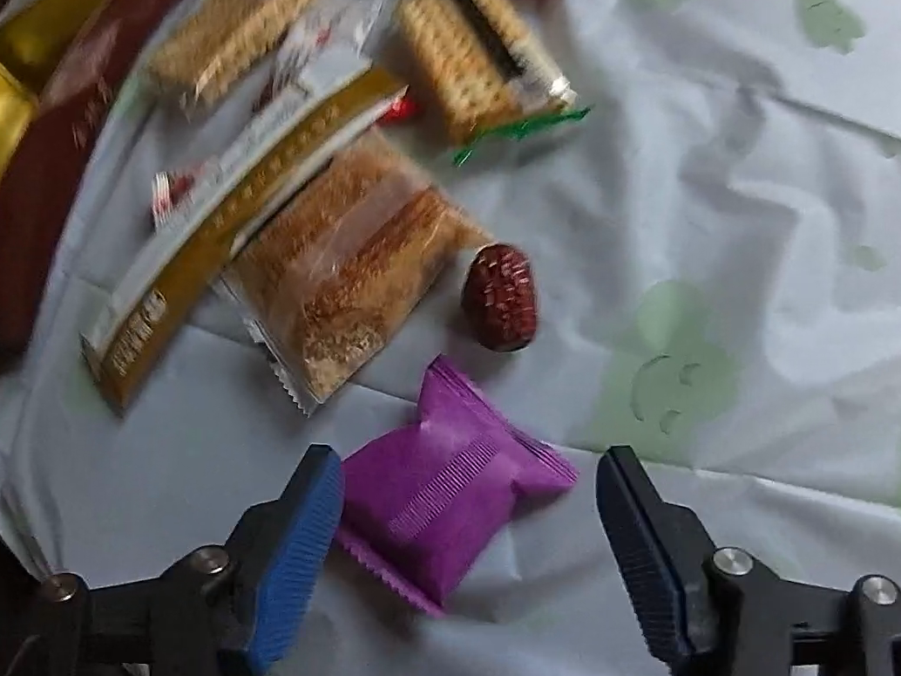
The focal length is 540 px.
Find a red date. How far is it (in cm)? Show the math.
Position in the image: (500, 297)
Opposite edges: (500, 242), (500, 352)
Span in pixels = 352 − 242 = 110 px
Physical span ≈ 3.4 cm
Distance from the camera = focal length × physical span / span in pixels = 540 × 3.4 / 110 = 16.7 cm
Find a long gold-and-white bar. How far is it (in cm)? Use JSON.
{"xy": [246, 218], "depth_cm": 18.5}
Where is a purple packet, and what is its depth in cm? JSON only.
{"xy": [450, 501], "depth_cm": 13.4}
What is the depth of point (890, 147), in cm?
17.9
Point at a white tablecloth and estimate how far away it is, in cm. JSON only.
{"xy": [786, 157], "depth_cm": 18.6}
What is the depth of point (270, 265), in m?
0.18
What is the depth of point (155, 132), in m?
0.24
